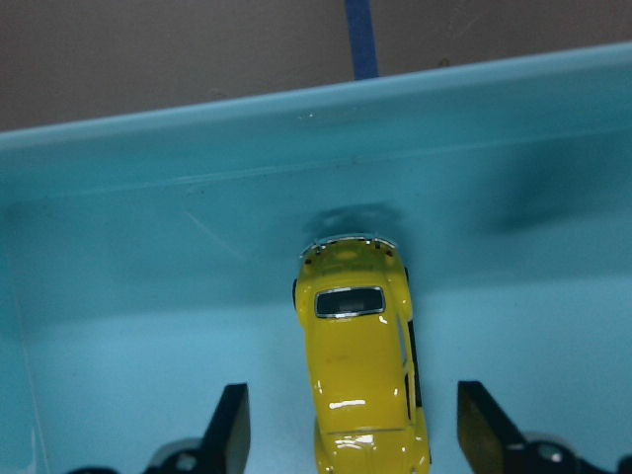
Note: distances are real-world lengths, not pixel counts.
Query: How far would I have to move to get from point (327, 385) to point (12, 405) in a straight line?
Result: I'd say 15.8 centimetres.
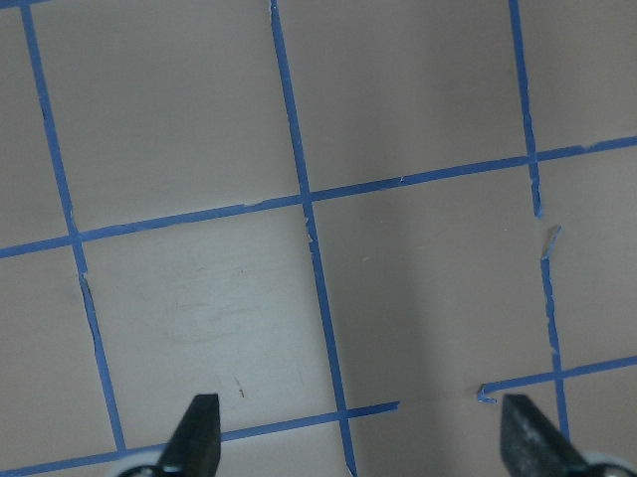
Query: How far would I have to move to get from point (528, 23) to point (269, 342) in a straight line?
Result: I'd say 42.9 centimetres.
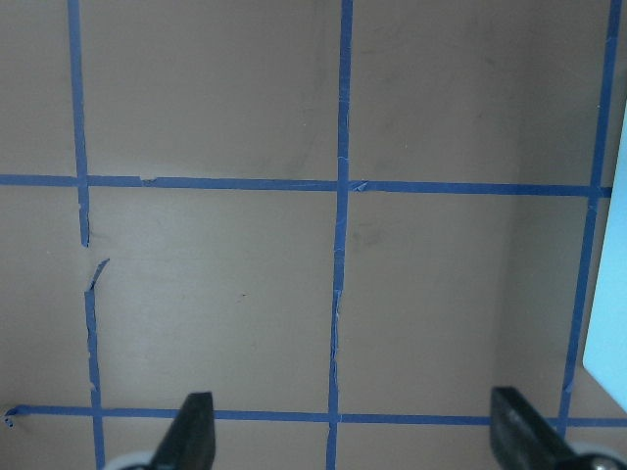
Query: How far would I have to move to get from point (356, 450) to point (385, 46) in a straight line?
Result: I'd say 40.4 centimetres.
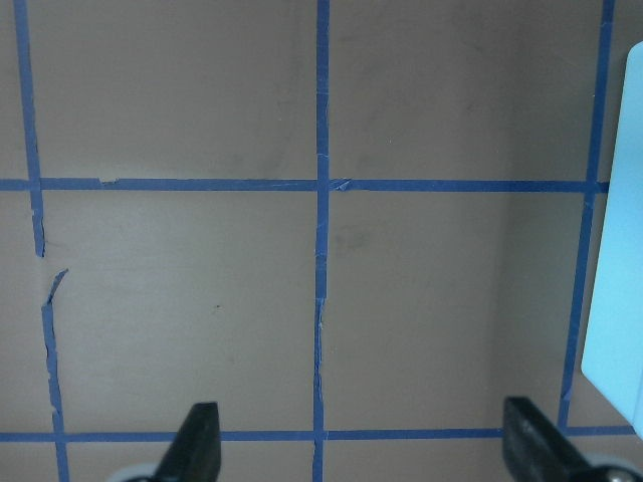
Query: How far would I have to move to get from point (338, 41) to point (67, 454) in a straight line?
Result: I'd say 45.6 centimetres.
